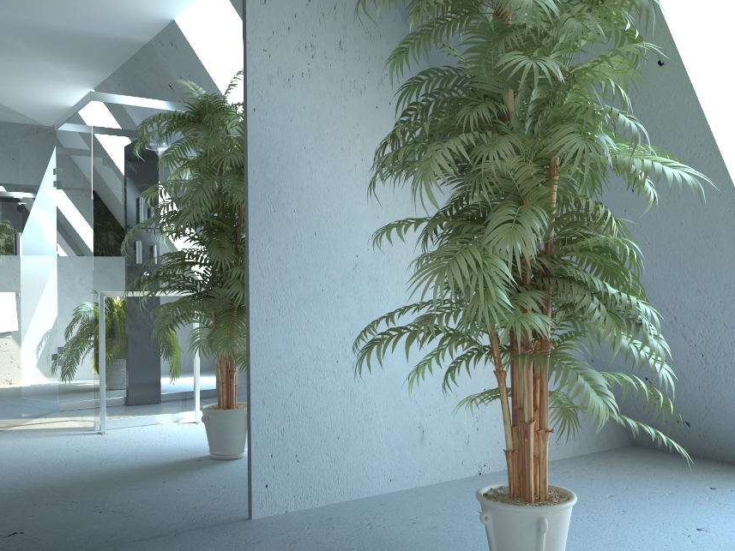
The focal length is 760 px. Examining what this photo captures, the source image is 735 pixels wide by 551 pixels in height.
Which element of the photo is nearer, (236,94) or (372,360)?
(236,94)

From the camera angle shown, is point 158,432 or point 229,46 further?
point 229,46

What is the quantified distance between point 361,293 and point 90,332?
1.08m

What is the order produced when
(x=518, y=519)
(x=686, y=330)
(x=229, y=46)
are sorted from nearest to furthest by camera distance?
(x=518, y=519) → (x=229, y=46) → (x=686, y=330)

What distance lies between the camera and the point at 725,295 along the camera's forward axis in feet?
9.87

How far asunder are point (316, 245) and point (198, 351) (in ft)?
2.07

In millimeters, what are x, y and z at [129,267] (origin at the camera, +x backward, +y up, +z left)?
(-2618, 26, 821)

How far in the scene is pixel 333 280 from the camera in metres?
3.06

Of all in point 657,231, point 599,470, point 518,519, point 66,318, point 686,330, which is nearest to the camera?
point 518,519

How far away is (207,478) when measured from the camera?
109 inches

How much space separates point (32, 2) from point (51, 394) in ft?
4.16

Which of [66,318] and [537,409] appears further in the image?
[66,318]

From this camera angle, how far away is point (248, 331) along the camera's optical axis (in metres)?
2.86

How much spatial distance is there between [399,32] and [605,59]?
153 cm

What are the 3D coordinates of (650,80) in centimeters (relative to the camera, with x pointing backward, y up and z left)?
(-265, 68, -98)

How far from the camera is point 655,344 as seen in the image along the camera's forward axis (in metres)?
1.96

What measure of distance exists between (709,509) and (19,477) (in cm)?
247

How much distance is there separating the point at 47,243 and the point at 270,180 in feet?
2.76

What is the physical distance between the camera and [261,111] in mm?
2894

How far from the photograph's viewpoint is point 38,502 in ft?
7.99

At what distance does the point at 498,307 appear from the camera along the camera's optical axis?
1.78 m

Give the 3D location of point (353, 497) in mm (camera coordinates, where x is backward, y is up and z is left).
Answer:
(-3087, -904, 56)

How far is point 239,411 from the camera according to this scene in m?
2.83
